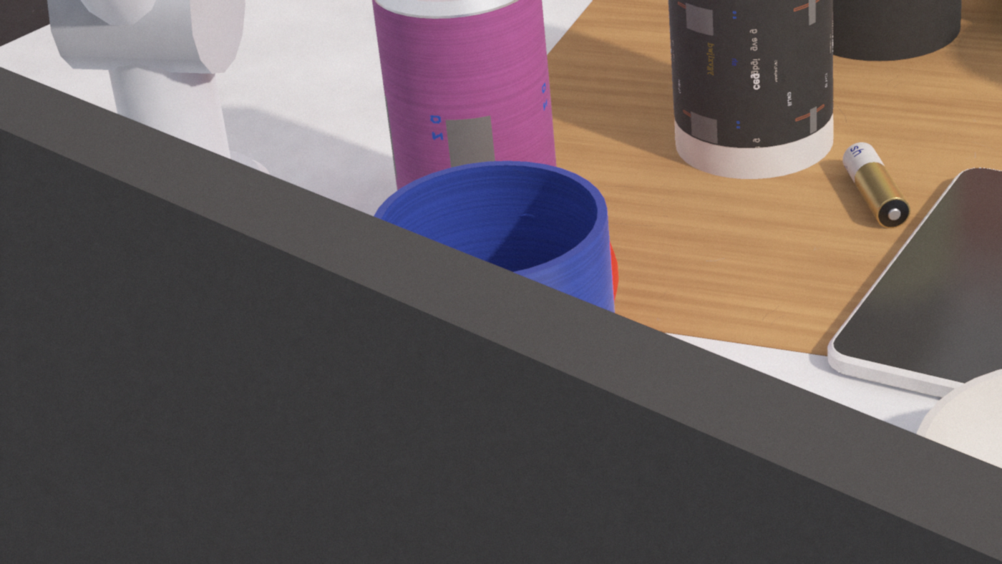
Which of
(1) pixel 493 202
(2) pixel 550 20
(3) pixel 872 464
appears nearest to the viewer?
(3) pixel 872 464

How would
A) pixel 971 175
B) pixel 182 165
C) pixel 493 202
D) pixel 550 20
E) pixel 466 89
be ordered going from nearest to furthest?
pixel 182 165, pixel 493 202, pixel 466 89, pixel 971 175, pixel 550 20

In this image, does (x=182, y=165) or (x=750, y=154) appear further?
(x=750, y=154)

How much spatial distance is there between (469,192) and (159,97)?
18.4 cm

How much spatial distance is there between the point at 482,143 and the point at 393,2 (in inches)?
2.55

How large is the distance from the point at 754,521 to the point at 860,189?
0.53m

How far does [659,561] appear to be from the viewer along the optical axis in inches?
14.60

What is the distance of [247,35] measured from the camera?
106.1cm

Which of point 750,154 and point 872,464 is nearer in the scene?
point 872,464

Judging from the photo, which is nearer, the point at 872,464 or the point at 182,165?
the point at 872,464

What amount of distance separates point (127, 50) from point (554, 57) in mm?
271

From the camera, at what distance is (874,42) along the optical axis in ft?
3.17

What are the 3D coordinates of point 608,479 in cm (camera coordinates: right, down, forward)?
(1.9, 3.5, 37.0)

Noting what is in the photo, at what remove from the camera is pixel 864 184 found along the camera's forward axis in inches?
33.51

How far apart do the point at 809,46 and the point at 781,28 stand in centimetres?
1.9

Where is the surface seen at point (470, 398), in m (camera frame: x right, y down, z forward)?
(-0.006, 0.022, 0.389)

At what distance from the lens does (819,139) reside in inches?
34.96

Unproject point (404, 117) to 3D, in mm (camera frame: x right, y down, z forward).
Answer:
(-38, -65, 806)

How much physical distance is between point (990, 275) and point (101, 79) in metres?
0.47

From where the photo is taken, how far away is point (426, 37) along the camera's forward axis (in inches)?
30.66

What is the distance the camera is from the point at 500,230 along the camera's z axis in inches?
27.17

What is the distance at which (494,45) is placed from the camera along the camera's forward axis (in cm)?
78.2

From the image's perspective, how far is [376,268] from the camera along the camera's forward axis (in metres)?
0.40
